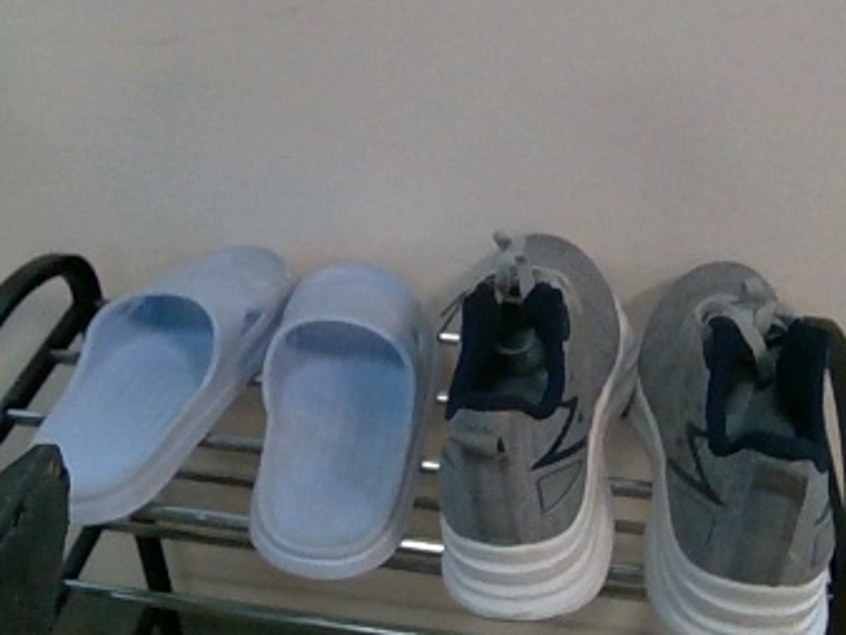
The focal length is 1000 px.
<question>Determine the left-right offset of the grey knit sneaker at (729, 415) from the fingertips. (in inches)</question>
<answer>right by 5.4</answer>
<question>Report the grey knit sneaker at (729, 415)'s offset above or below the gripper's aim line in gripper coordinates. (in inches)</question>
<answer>down by 8.5</answer>
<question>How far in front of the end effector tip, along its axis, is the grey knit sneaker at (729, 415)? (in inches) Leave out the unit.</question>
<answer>10.9</answer>
